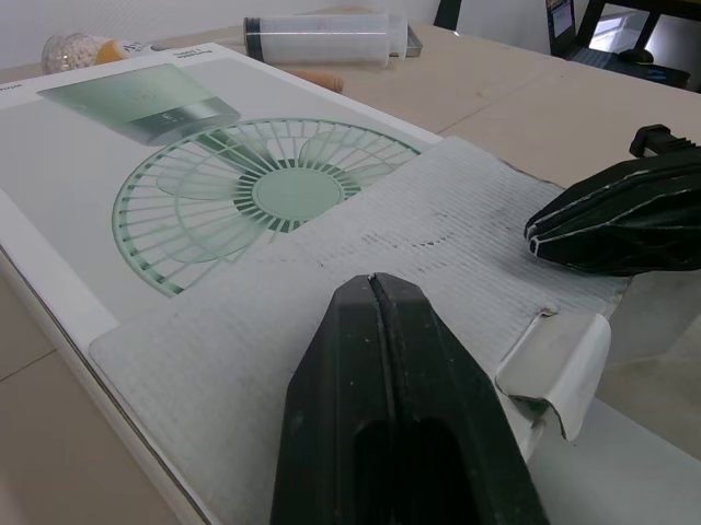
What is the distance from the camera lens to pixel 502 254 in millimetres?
131

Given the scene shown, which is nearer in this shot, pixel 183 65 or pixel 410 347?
pixel 410 347

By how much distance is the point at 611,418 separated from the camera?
0.181 meters

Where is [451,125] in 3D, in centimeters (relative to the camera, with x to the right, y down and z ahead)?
(9.1, -12.2, 39.1)

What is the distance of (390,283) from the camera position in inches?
3.76

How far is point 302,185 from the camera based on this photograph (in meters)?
0.152

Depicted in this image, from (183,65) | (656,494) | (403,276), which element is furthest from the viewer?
(183,65)

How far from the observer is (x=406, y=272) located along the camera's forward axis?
0.398 ft

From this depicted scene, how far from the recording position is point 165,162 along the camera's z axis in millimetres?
156

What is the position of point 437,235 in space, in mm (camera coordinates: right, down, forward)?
(27, -7, 136)

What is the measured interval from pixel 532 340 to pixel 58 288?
120 millimetres

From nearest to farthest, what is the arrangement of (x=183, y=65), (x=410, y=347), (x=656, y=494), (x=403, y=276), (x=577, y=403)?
(x=410, y=347) → (x=577, y=403) → (x=403, y=276) → (x=656, y=494) → (x=183, y=65)

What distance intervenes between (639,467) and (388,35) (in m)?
0.456

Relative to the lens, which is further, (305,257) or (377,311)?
(305,257)

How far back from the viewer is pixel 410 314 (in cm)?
7.8

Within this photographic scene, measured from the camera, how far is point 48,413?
0.169 m

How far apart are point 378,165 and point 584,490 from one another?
0.474 ft

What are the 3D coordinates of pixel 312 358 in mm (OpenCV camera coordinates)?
(-7, 17, 75)

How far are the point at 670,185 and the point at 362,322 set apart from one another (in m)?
0.102

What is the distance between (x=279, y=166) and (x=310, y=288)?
0.209 feet

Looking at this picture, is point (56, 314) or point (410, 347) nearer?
point (410, 347)

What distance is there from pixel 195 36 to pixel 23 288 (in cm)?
52.2

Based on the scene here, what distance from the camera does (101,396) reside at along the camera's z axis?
0.089 meters
